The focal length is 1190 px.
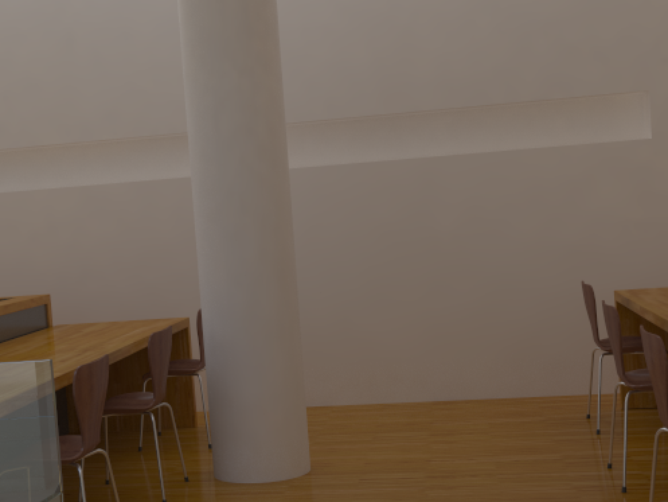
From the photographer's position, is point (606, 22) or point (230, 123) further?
point (606, 22)

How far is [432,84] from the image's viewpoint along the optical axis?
22.3ft

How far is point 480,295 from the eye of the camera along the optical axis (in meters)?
6.81

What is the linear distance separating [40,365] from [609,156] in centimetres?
422

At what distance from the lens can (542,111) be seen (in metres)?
6.95

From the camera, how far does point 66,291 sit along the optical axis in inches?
277

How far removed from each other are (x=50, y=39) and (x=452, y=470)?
362cm

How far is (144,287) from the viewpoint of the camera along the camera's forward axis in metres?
6.99

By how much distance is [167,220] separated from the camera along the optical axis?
22.8 feet

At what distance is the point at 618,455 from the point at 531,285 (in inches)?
68.1

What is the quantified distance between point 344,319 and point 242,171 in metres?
2.08

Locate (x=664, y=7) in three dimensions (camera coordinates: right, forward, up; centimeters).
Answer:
(176, 665, 130)

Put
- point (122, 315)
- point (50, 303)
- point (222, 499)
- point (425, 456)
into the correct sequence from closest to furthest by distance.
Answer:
point (222, 499) < point (425, 456) < point (50, 303) < point (122, 315)

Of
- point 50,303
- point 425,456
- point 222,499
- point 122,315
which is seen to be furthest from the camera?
point 122,315

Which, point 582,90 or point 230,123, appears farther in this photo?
point 582,90

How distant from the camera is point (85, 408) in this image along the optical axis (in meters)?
3.84

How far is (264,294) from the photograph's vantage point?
5019 mm

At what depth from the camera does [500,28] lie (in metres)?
6.73

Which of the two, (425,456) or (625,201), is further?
(625,201)

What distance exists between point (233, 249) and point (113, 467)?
1.30 metres

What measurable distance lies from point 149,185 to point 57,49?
98cm

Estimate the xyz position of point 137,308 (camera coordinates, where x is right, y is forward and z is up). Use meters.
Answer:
(-1.16, 7.00, -0.34)

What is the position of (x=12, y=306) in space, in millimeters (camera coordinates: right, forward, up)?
(-1626, 5915, -278)
